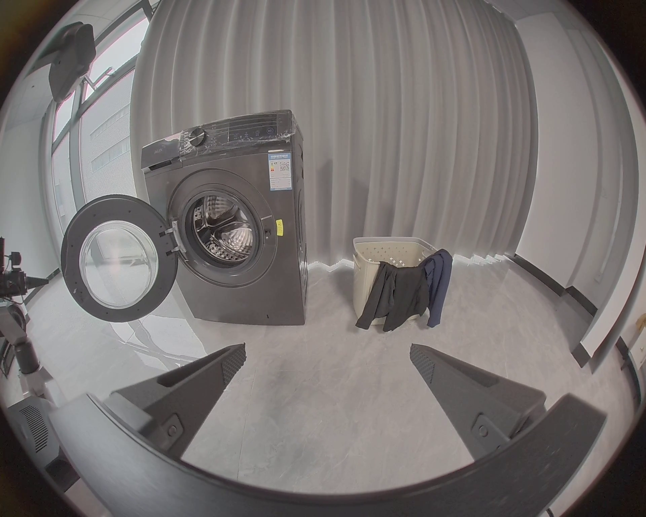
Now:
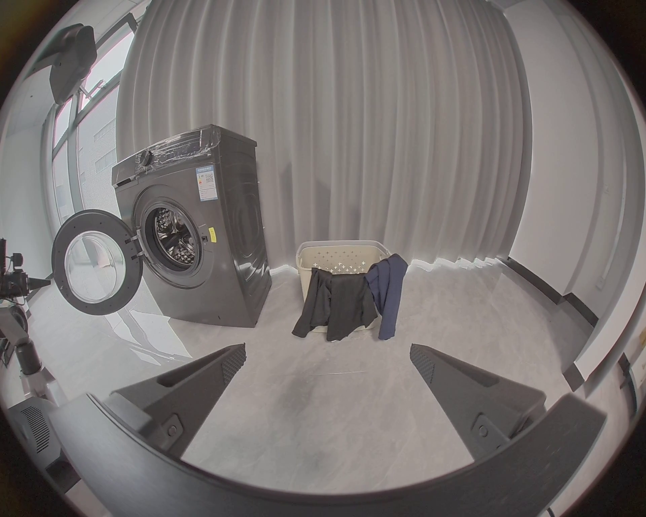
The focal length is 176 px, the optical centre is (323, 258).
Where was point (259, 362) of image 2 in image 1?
[320, 359]
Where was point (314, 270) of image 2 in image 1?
[382, 263]
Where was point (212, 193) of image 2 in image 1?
[285, 182]
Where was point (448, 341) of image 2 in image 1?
[479, 326]
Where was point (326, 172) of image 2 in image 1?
[364, 171]
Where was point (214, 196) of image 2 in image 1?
[288, 186]
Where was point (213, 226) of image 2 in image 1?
[282, 218]
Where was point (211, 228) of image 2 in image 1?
[279, 220]
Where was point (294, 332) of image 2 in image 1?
[358, 325]
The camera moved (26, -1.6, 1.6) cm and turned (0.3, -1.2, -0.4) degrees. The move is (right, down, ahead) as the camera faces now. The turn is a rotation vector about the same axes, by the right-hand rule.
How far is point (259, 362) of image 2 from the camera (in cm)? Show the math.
Same point in image 1: (320, 359)
Lens distortion: too large to triangulate
Depth by eye ≈ 63.8 cm
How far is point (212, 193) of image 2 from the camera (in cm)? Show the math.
Same point in image 1: (285, 182)
Lens distortion: too large to triangulate
Depth by eye ≈ 49.6 cm
